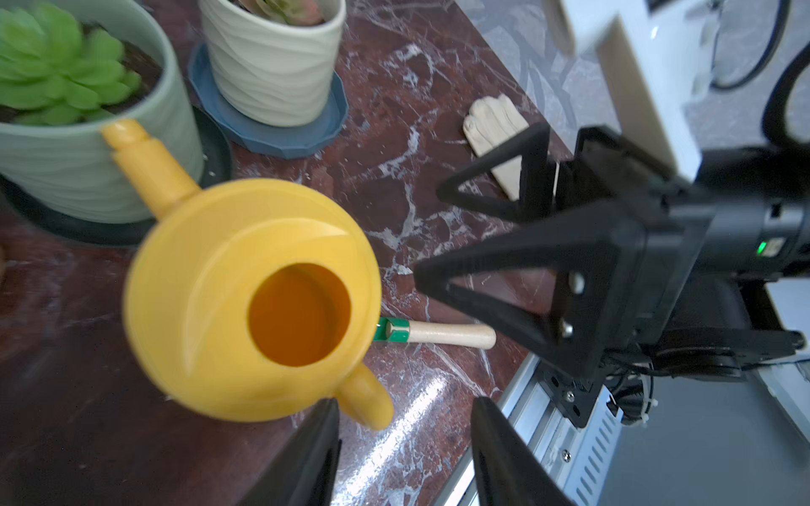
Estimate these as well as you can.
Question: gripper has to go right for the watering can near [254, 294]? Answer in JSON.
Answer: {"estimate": false}

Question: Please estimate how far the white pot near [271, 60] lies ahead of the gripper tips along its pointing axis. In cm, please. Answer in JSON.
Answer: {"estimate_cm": 18.1}

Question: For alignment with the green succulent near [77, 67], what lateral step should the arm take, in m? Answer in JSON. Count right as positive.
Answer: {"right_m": -0.167}

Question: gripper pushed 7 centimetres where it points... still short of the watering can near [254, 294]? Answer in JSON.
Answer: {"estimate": false}

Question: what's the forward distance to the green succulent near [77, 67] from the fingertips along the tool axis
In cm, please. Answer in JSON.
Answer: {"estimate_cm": 10.7}

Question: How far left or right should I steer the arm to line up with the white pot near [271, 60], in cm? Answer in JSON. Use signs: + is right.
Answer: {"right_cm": -9.6}

